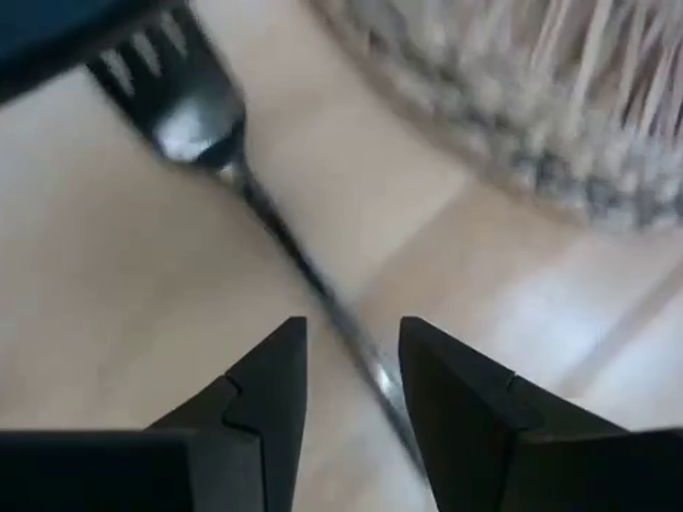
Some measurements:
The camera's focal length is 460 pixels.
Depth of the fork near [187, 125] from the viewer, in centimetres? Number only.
11.2
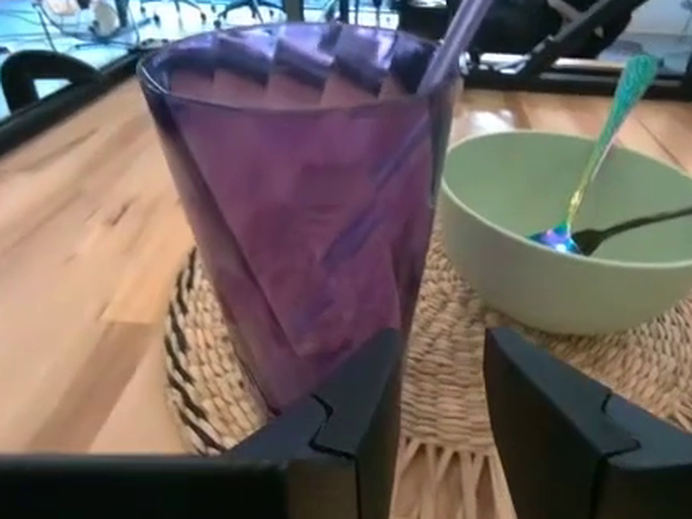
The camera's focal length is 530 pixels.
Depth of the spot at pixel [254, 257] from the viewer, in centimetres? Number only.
15.3
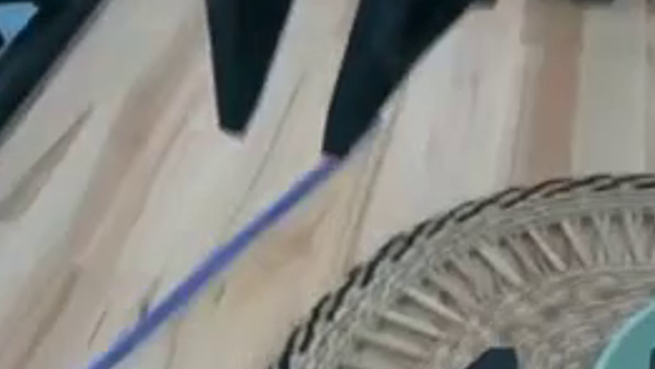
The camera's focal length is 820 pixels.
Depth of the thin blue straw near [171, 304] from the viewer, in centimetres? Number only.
46.3
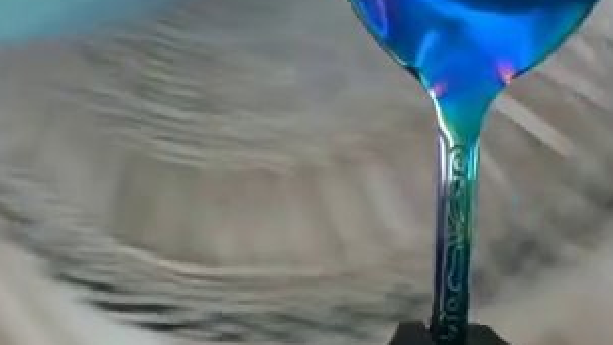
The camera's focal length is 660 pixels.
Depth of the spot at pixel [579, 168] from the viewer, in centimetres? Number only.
18.3
